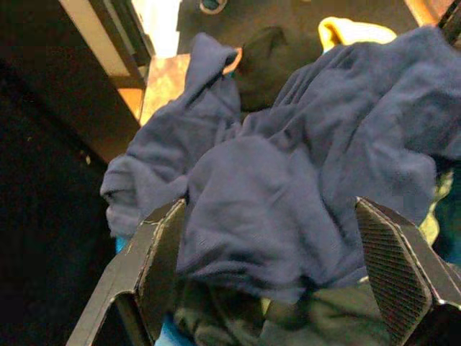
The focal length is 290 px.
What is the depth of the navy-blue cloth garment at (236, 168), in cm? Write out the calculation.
Real span: about 22.9 cm
Edge pixels: (107, 172), (433, 162)
Apparent span = sqrt((433 - 107)^2 + (172 - 162)^2) = 326 px
Depth = focal length * real span / apparent span = 290 * 22.9 / 326 = 20.4 cm
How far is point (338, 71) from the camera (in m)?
0.235
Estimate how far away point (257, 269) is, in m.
0.194
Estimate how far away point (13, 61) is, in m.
0.192
